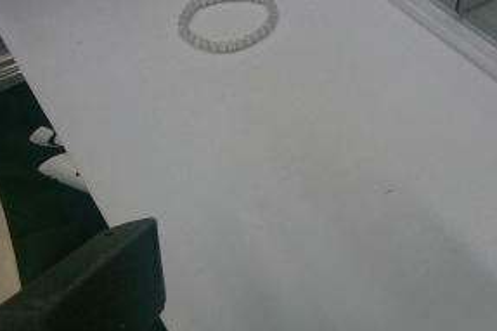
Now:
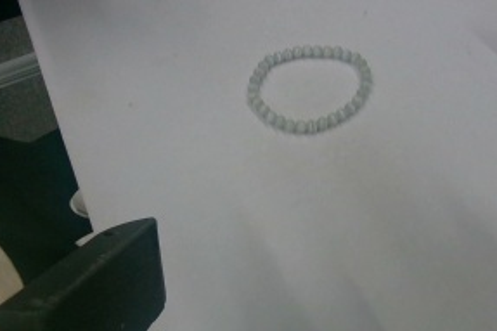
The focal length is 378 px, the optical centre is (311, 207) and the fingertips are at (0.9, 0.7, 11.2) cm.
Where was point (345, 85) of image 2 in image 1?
[257, 17]
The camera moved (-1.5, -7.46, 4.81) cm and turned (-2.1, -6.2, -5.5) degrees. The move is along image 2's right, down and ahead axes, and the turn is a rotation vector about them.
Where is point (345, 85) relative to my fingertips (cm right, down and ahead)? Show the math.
Same point in image 1: (257, 17)
Lens distortion: small
With the camera's turn undone = (257, 17) rotated by (2.1, 6.2, 5.5) degrees = (317, -2)
Parallax in y = -2 - 85 = -87 px
Pixels from centre = -2 - 207 = -209 px
Depth = (focal length × move down - pixels from centre × move ahead) / parallax = (378 × (-7.46) - (-209) × 4.81) / (-87) = (-2819.88 - (-1005.29)) / (-87) = -1814.59 / (-87) = 20.9 cm
Right of the camera = (x - centre x) × depth / focal length = (345 - 311) × 20.9 / 378 = 1.9 cm
Down from the camera = (y - centre y) × depth / focal length = (85 - 207) × 20.9 / 378 = -6.7 cm
From the fingertips = (right, down, depth) - fingertips = (1.9, -6.7, 20.9) - (0.9, 0.7, 11.2) = (1.0, -7.4, 9.7) cm
Is that point where the fingertips would close? no
